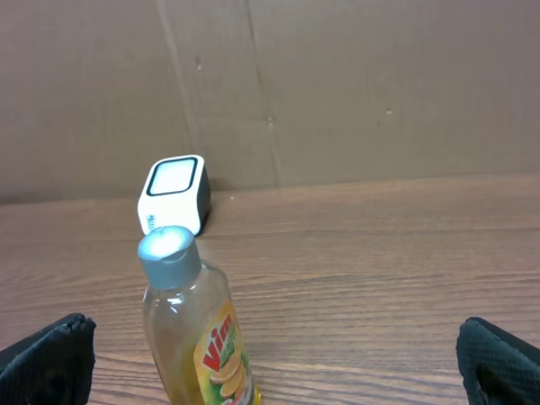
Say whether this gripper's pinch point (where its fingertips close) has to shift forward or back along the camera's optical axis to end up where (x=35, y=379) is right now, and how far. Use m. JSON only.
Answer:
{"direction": "back", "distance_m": 0.020}

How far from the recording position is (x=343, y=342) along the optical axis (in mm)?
322

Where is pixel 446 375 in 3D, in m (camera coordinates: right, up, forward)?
(0.136, -0.133, 0.275)

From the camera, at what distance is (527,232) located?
0.414 meters

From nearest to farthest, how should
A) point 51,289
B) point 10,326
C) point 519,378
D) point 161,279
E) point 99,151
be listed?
point 519,378 < point 161,279 < point 10,326 < point 51,289 < point 99,151

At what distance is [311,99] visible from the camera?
58.1 cm

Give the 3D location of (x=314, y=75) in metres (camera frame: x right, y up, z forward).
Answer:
(0.070, 0.196, 0.563)

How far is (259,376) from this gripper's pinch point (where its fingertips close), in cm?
24.0

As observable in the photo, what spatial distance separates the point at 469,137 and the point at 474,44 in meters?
0.135

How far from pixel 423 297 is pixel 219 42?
18.44 inches

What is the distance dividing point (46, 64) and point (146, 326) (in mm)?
646

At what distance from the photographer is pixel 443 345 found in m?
0.299

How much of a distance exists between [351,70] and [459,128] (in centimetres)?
18.9

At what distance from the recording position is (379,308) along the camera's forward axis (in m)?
0.350

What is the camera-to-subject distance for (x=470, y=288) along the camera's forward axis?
1.152ft

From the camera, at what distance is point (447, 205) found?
50.1 cm

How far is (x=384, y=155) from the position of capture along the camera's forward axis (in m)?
0.594

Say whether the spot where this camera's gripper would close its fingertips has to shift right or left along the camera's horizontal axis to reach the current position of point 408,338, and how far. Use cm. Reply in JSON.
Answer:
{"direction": "right", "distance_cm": 11.8}

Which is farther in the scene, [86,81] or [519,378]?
[86,81]

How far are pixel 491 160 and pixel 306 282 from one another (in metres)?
0.375

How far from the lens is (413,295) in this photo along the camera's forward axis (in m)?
0.358

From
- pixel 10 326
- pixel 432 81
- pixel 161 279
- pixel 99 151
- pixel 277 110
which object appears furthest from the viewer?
pixel 99 151

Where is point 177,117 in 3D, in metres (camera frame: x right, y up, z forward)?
(-0.163, 0.150, 0.651)

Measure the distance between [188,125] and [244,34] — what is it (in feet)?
0.613

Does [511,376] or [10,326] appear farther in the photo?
[10,326]

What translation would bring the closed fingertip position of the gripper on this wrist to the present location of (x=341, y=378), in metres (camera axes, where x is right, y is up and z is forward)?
(0.054, -0.107, 0.195)
